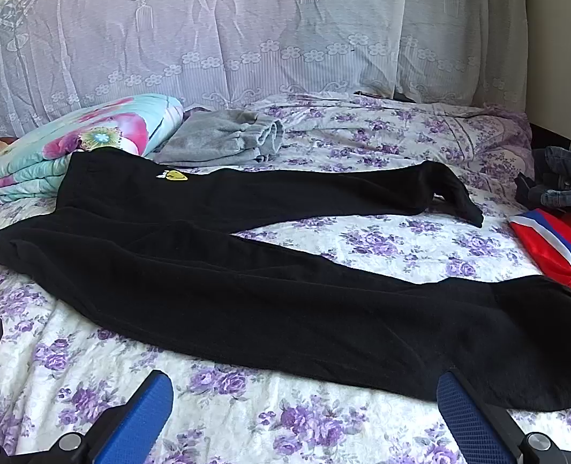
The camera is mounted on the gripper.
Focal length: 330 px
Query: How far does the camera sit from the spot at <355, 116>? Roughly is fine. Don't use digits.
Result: Twenty-nine inches.
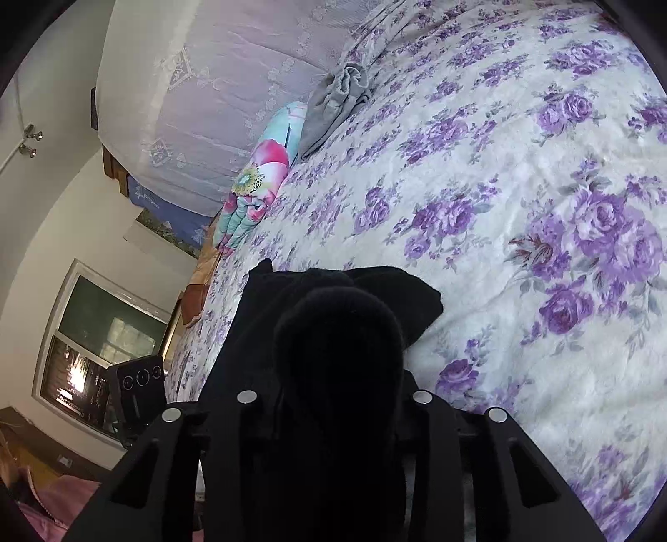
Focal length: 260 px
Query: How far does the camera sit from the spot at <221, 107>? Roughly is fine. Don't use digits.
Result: Twenty-seven inches.
